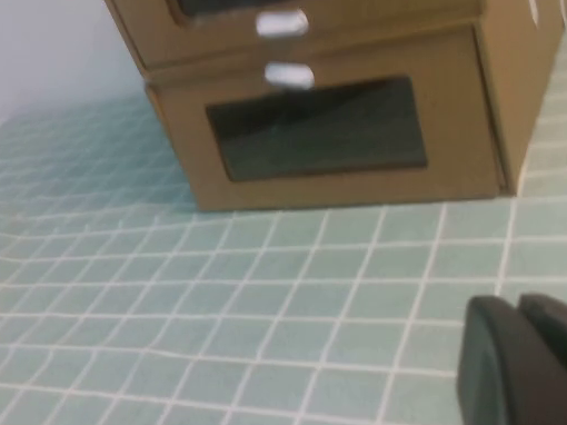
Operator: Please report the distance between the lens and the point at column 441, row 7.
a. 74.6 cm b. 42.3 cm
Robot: b
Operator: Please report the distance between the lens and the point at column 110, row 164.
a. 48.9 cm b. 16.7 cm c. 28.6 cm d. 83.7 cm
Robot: d
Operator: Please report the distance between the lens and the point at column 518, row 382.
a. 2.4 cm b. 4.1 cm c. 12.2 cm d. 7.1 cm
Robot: d
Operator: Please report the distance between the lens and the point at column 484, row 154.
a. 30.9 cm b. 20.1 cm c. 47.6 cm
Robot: c
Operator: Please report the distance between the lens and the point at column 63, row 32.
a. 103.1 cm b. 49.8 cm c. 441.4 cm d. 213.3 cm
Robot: a
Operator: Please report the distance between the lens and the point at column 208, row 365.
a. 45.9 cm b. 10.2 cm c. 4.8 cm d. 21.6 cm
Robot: a
